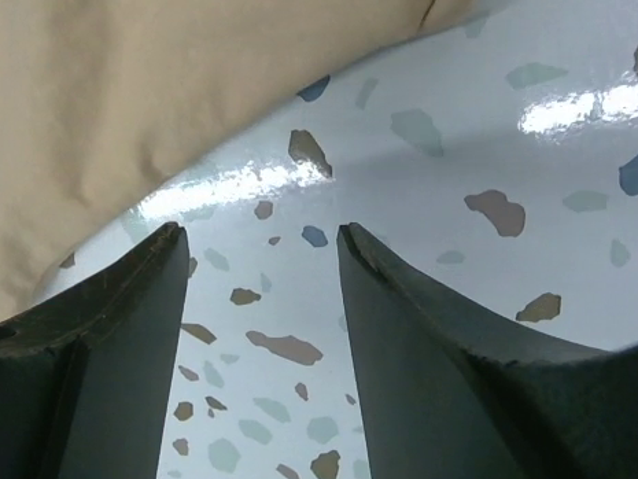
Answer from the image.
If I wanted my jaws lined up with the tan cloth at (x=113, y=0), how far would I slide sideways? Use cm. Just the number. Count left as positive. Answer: 5.3
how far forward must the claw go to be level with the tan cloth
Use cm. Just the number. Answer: 8.6
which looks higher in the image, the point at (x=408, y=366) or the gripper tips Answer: the gripper tips
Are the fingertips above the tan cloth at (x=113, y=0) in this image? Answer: no
